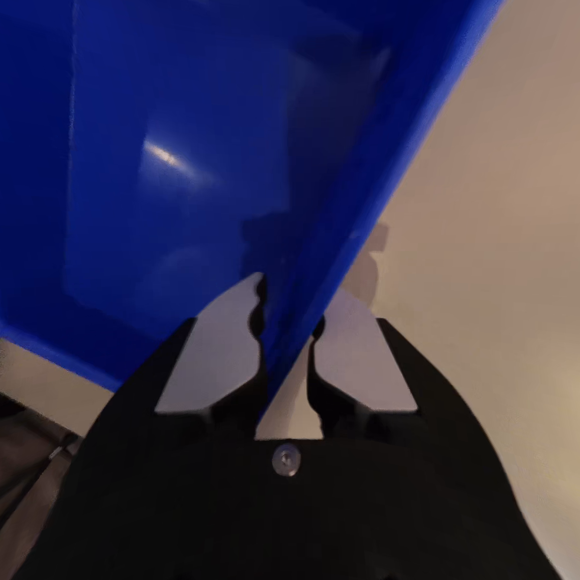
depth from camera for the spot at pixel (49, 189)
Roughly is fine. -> 18 centimeters.
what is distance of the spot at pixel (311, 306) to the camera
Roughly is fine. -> 9 centimeters.
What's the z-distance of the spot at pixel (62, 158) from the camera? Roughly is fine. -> 17 centimeters.
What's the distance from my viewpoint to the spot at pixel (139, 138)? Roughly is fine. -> 17 centimeters.
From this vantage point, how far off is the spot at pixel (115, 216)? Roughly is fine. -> 19 centimeters.
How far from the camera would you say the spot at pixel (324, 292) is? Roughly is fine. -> 9 centimeters.
